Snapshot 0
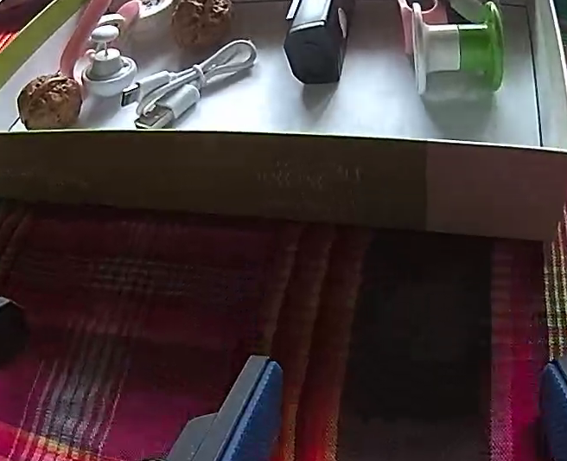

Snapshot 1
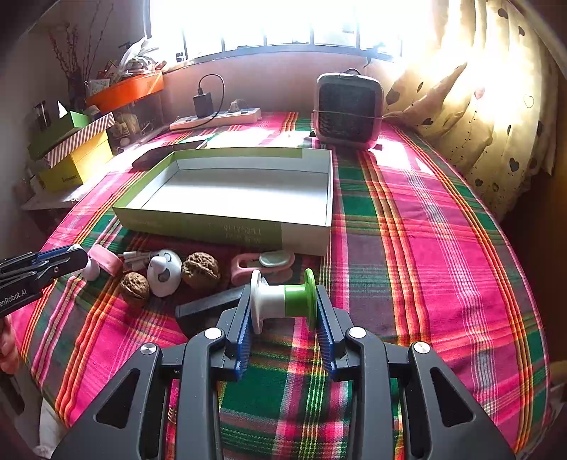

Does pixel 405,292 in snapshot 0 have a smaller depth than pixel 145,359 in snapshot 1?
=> No
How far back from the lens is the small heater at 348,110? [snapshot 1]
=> Approximately 300 mm
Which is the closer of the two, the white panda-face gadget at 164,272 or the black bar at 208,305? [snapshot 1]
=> The black bar
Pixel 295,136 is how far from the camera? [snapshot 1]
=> Approximately 396 mm
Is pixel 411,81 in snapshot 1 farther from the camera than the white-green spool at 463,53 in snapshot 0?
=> Yes
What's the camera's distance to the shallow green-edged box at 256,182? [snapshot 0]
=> Approximately 152 mm
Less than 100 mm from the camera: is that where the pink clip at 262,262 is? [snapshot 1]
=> No
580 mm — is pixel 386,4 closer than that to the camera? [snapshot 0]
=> Yes
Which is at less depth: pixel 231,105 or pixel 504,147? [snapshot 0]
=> Pixel 504,147
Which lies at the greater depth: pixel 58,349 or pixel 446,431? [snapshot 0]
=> Pixel 58,349
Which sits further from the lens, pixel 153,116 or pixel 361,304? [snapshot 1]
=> Pixel 153,116
